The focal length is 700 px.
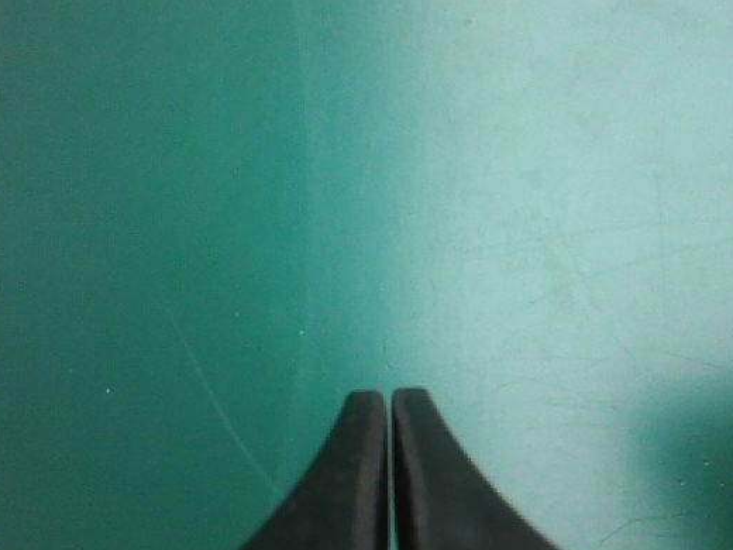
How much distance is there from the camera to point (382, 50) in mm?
314

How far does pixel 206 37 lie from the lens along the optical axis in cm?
31.8

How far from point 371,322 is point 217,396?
7.2 cm

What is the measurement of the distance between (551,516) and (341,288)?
0.127m

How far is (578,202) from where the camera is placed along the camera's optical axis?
0.304 meters

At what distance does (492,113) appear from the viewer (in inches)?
12.19

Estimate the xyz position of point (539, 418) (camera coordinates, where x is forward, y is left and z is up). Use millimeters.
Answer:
(291, -72, -60)

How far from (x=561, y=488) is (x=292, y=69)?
0.215 m

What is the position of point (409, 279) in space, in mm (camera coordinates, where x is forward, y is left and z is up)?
(300, -19, -2)

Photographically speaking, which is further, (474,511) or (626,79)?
(626,79)

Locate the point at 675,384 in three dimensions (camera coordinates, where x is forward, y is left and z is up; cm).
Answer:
(29.2, -12.9, -4.6)

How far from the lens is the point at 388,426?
106 millimetres

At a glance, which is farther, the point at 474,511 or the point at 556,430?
the point at 556,430

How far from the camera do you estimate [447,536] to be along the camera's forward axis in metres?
0.074

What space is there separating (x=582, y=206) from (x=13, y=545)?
0.277 m

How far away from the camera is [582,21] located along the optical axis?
31.6cm

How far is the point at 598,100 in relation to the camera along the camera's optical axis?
31.1 cm

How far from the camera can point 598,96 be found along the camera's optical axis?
311 millimetres

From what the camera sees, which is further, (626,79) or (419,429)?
(626,79)

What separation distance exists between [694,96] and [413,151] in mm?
128

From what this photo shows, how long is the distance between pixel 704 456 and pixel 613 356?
0.174 ft
